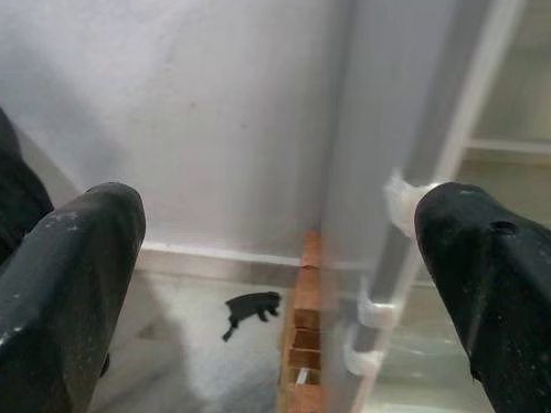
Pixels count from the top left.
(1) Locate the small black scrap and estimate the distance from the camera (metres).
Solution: (251, 308), 0.988 metres
